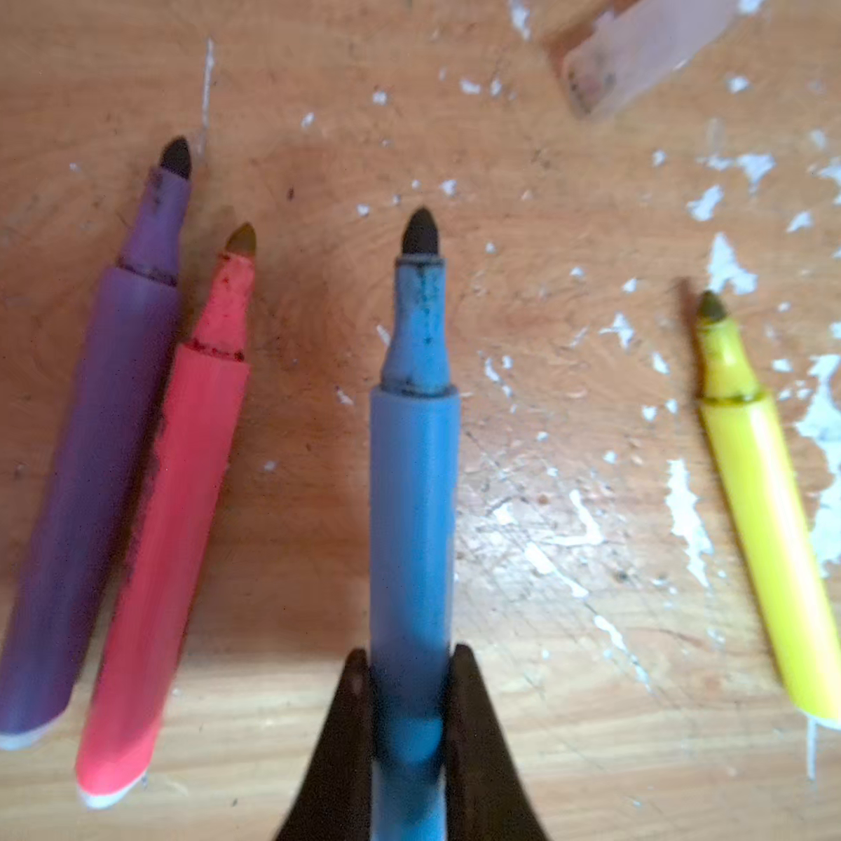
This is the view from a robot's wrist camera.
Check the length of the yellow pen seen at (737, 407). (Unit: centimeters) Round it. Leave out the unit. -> 12
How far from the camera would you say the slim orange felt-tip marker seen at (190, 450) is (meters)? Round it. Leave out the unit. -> 0.10
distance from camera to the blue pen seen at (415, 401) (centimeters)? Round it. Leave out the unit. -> 7
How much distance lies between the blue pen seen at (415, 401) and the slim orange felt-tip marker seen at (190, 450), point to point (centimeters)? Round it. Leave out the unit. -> 5
